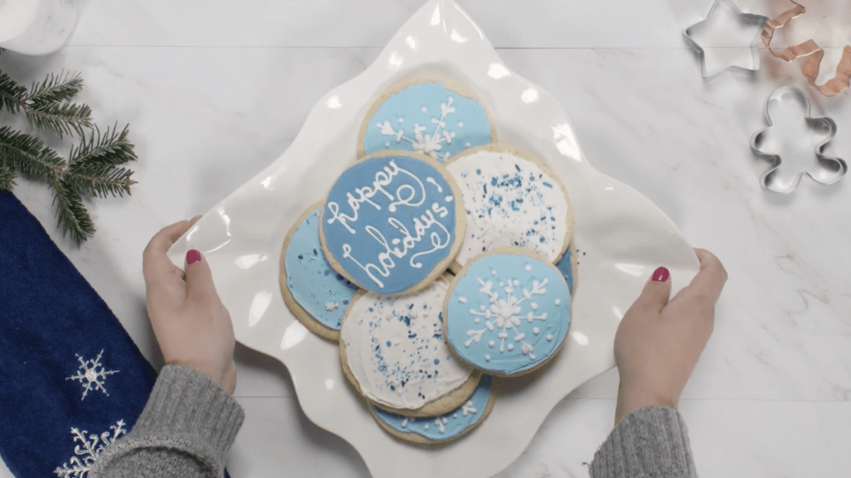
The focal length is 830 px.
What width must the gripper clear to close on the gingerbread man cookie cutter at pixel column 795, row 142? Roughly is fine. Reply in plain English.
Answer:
I'd put it at 66 millimetres.
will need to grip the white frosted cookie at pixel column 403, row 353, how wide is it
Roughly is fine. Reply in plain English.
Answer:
My estimate is 102 millimetres.
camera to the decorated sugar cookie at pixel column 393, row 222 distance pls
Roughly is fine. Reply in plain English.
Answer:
Its depth is about 550 millimetres.
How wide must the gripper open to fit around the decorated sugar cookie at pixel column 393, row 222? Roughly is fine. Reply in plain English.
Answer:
That'd be about 98 millimetres.
